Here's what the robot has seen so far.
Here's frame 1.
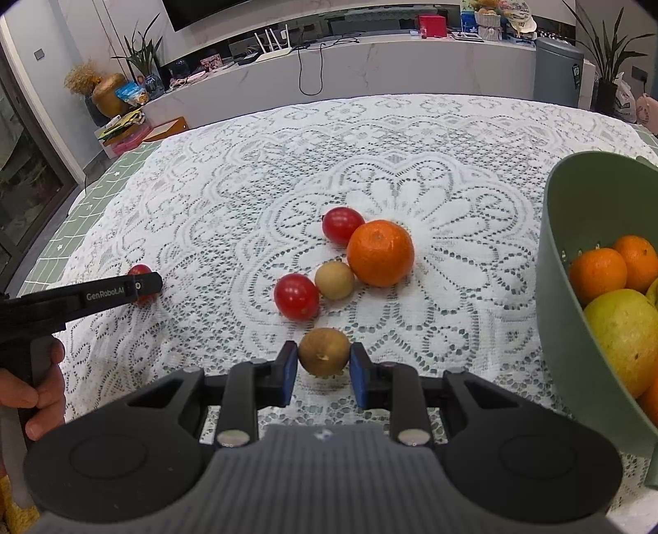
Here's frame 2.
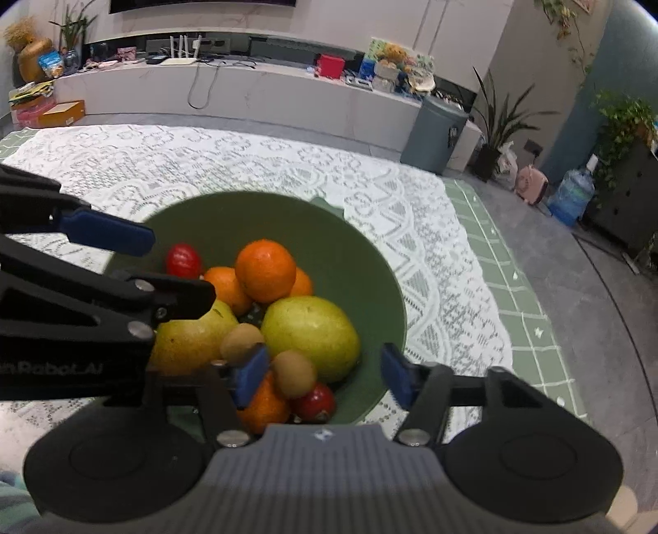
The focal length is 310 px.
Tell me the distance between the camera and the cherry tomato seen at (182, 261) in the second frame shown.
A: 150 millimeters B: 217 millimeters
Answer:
B
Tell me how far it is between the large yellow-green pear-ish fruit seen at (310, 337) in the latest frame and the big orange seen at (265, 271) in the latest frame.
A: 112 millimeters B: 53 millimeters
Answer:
B
